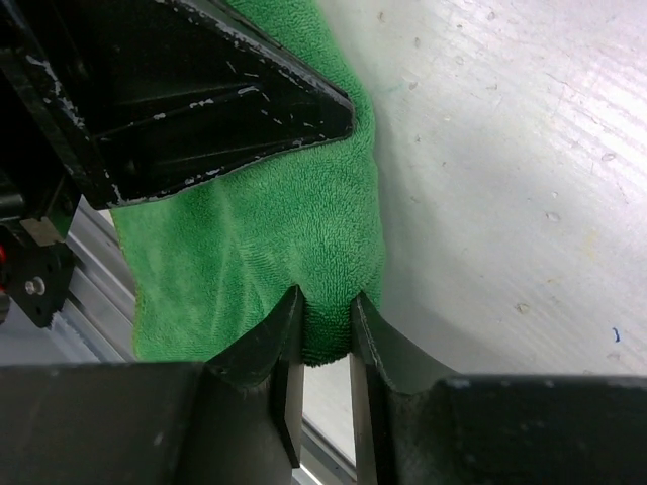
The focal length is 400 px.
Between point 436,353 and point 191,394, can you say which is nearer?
point 191,394

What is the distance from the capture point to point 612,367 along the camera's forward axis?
14.0 cm

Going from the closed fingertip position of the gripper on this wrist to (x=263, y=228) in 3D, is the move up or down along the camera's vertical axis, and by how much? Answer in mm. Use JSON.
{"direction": "up", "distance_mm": 25}

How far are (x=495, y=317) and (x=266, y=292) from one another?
0.295 feet

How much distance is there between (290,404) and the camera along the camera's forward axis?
9.9 centimetres

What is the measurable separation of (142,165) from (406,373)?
96mm

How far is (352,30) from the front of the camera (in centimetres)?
15.9

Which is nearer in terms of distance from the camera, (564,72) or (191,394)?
(191,394)

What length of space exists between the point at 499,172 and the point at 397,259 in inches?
2.06

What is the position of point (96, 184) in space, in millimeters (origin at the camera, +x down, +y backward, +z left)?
(-18, -109, 65)

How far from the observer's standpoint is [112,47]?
96 mm

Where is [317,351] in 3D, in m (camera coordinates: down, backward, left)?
(0.036, -0.140, 0.005)

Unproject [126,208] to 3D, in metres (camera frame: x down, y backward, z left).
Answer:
(-0.021, -0.201, 0.104)

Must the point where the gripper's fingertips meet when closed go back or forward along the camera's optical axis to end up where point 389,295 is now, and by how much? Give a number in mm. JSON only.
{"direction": "forward", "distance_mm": 24}

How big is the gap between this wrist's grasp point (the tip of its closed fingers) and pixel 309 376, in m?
0.070

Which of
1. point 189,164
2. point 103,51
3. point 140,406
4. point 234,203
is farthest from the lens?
point 234,203

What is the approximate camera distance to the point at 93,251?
10.29 inches

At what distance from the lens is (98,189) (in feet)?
0.362

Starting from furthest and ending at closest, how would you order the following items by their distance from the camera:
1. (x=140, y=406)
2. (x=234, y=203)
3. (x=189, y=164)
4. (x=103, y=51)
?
(x=234, y=203)
(x=189, y=164)
(x=103, y=51)
(x=140, y=406)

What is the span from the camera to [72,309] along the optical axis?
284mm

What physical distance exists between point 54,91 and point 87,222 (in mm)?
197

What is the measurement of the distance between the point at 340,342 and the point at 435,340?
49mm

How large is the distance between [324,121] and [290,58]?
0.022 metres

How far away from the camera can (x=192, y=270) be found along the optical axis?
0.191 metres

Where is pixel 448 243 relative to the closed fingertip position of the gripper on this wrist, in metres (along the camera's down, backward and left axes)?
(-0.020, -0.008, -0.048)

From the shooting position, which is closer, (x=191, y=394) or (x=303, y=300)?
(x=191, y=394)

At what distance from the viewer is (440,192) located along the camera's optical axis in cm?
15.6
